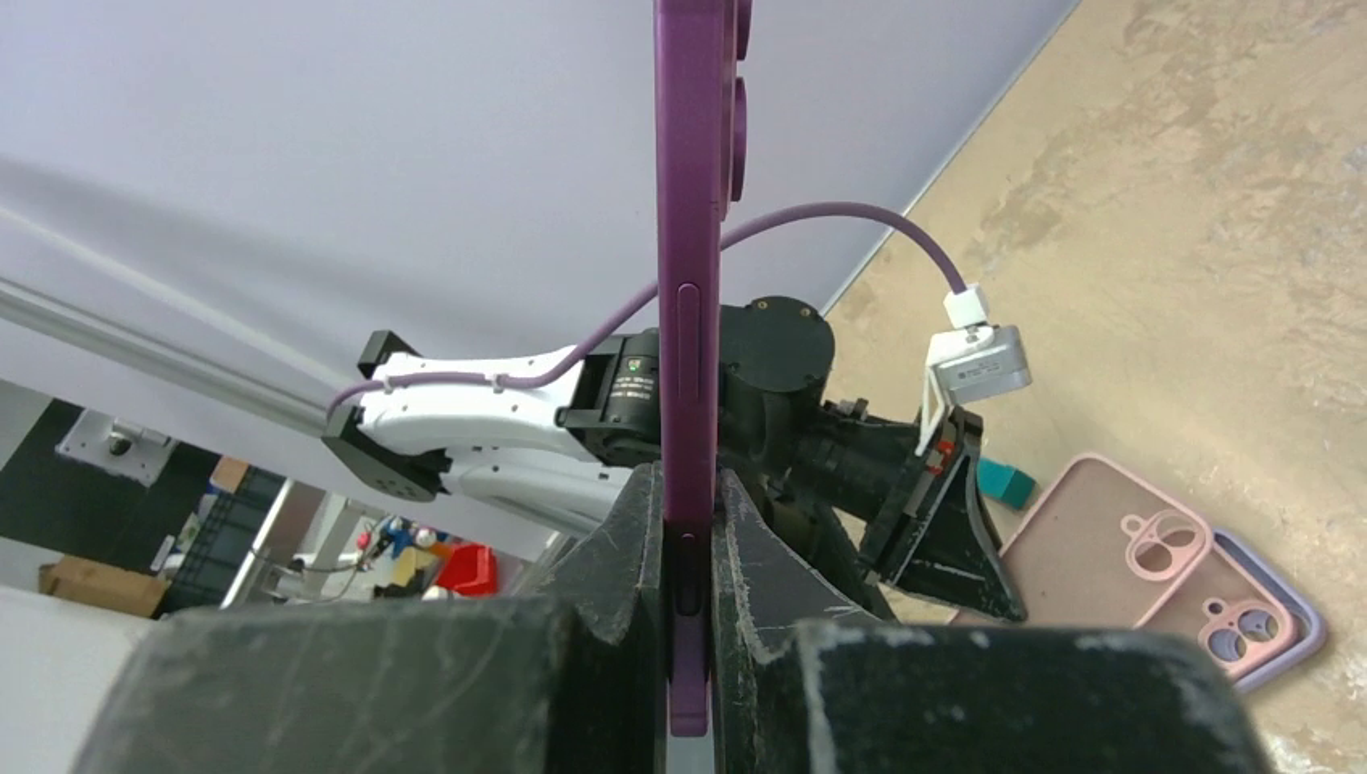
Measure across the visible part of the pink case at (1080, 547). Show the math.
Actual size ≈ 10.2 cm
Endpoints: (1030, 511), (1161, 605)
Size in pixels = √((1161 - 1030)² + (605 - 511)²) = 161 px
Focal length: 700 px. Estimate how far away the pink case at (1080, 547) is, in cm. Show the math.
Distance from the camera = focal length × actual size / size in pixels = 700 × 10.2 / 161 = 44.3 cm
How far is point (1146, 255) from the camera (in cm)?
49.9
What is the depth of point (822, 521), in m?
0.62
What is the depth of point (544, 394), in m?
0.44
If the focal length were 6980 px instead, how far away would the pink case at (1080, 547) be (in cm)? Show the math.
Distance from the camera = focal length × actual size / size in pixels = 6980 × 10.2 / 161 = 442.2 cm
